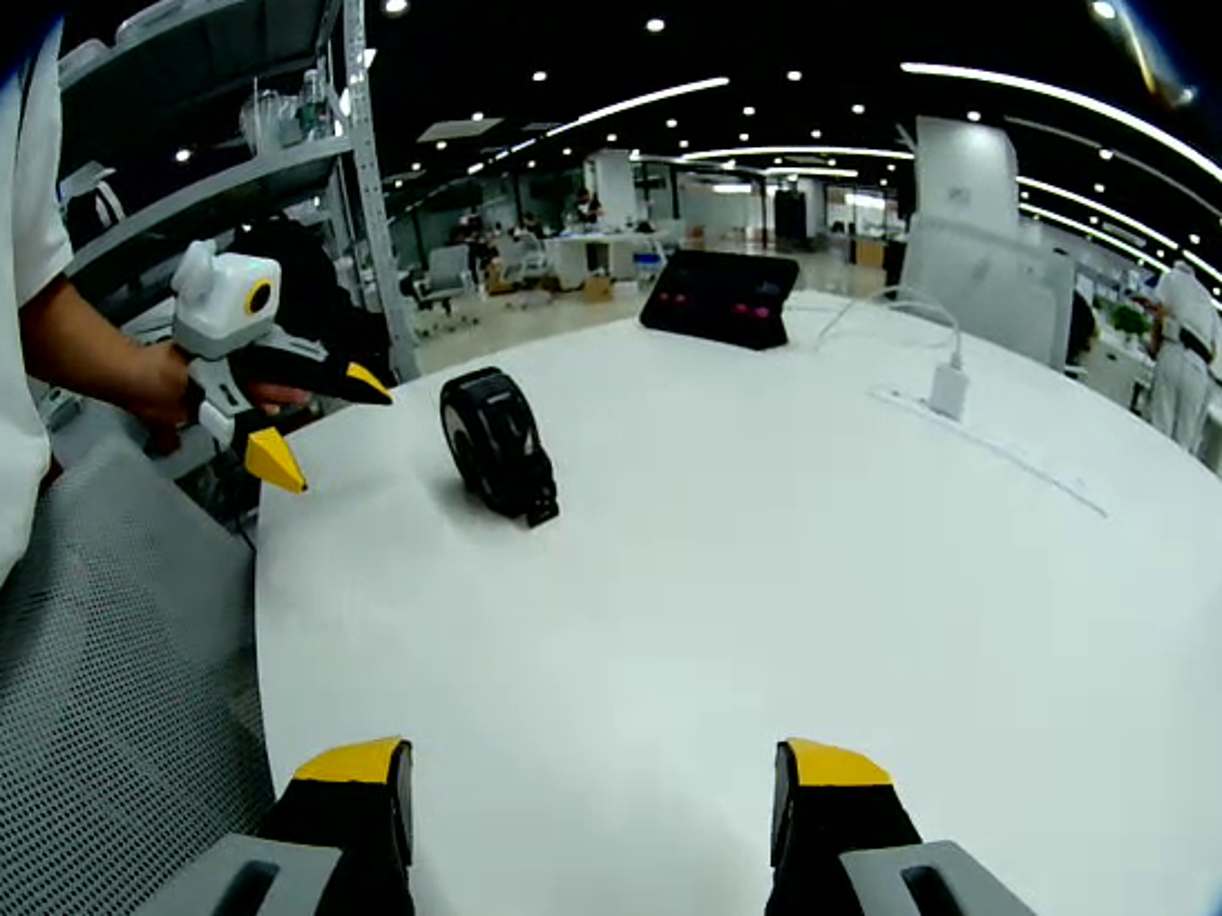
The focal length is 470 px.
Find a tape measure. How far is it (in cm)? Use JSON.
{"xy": [494, 443], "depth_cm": 28.5}
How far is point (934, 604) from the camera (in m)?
0.19
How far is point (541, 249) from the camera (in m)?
4.63
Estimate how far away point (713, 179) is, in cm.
461.4
